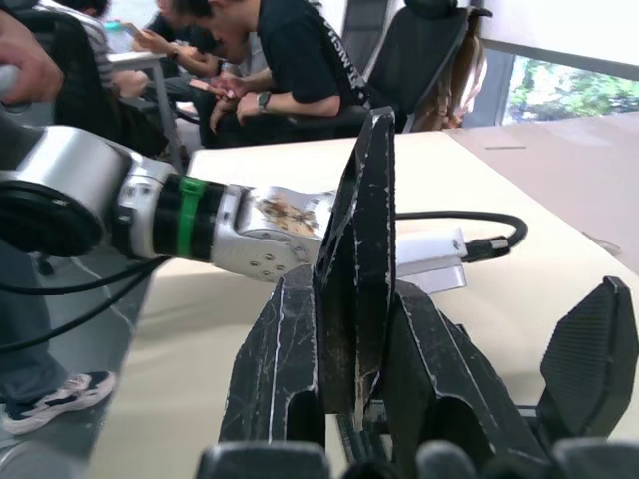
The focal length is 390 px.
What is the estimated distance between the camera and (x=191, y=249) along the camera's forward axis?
0.249 metres

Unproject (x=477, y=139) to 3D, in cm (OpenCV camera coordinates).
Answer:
(24.0, -15.3, 59.2)

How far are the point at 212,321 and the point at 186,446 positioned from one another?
95 millimetres

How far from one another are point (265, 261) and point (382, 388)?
183 mm

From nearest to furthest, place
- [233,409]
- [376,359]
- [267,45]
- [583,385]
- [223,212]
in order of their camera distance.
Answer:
[233,409] → [376,359] → [583,385] → [223,212] → [267,45]

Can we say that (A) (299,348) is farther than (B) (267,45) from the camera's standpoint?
No

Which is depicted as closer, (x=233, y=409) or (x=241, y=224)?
(x=233, y=409)

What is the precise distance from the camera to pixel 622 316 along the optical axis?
0.108 meters

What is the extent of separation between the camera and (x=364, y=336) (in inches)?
2.98

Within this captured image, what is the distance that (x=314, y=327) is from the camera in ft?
0.218

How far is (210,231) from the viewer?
0.245m

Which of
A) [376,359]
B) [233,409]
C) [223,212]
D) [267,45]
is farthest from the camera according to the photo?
[267,45]

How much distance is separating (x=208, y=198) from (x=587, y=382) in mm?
211

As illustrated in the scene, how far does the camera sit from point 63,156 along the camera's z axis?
0.220 meters

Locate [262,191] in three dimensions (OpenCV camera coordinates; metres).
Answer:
(-0.039, -0.033, 0.264)

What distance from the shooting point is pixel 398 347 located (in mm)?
72

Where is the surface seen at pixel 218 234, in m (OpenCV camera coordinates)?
(-0.064, -0.003, 0.246)

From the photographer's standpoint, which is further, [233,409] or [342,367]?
[342,367]

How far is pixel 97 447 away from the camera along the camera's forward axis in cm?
21.0

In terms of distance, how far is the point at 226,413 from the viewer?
58 millimetres

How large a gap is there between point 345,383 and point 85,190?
20.4cm

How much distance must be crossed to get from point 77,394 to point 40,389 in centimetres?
8.1

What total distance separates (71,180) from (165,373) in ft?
0.427
